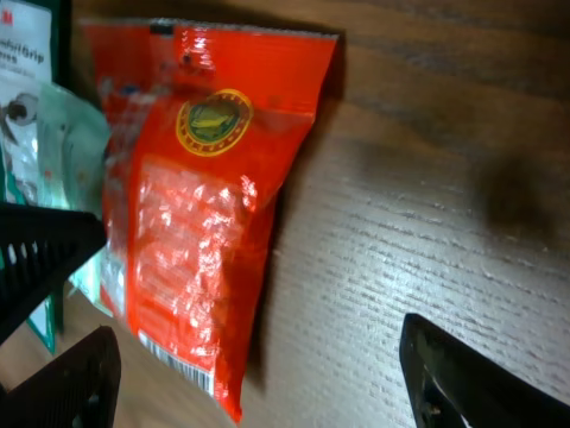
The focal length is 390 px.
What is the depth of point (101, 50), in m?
0.17
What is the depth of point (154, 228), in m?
0.15
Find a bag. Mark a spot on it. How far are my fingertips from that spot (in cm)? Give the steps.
Where the fingertips would meet: pixel (249, 354), depth ~ 9.5 cm
Bag: pixel (232, 77), depth ~ 13.7 cm
Ahead = object depth - fingertip depth = 13.7 - 9.5 = 4.2 cm
Right of the fingertips ~ -0.6 cm
Down from the fingertips ~ -8.2 cm
Straight-line distance = sqrt(ahead**2 + right**2 + down**2) = sqrt(4.2**2 + (-0.6)**2 + (-8.2)**2) = 9.2 cm
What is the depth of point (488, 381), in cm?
6.3
